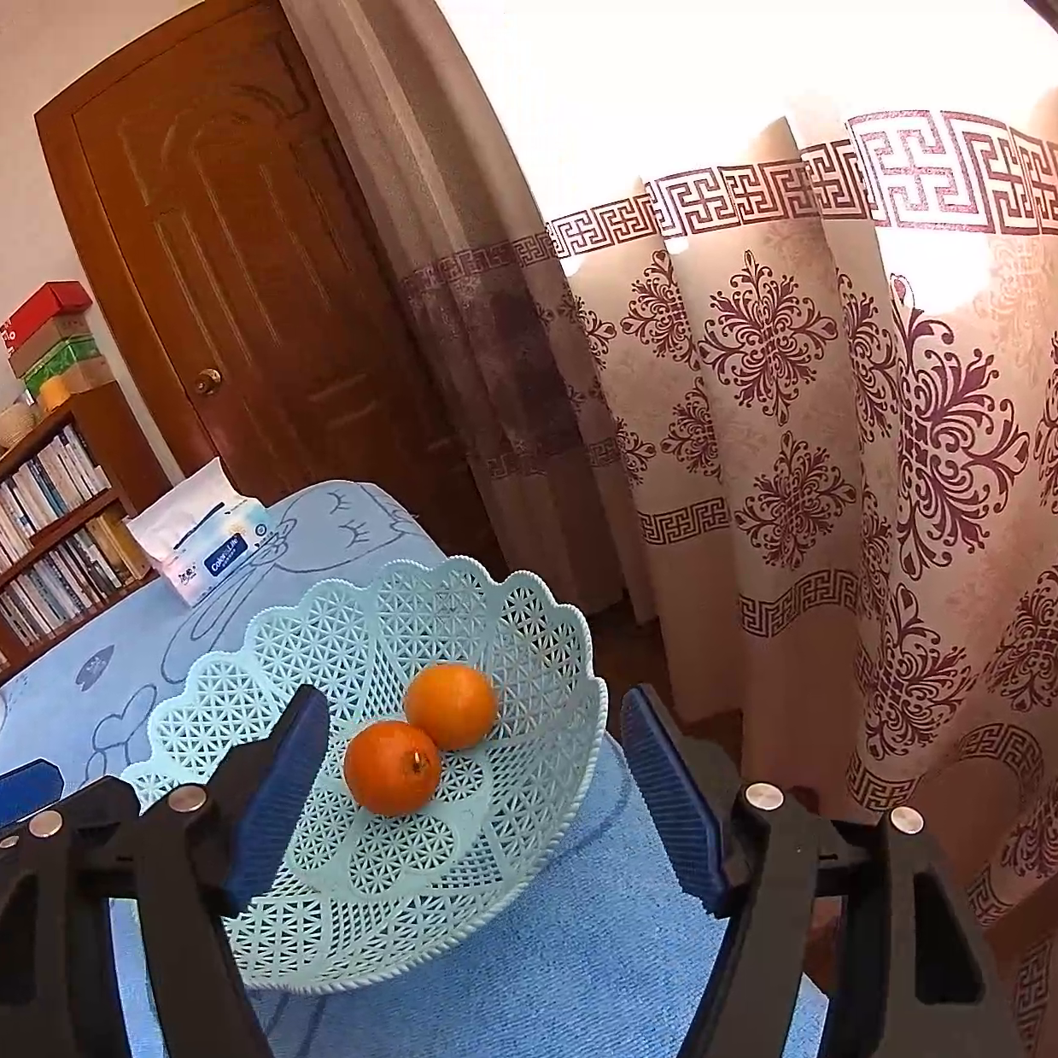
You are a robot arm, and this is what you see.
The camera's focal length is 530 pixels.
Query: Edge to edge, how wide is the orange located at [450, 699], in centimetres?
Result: Approx. 3.8cm.
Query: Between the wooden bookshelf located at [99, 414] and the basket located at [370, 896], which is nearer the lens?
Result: The basket.
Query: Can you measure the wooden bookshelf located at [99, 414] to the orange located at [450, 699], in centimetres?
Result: Approx. 135.2cm.
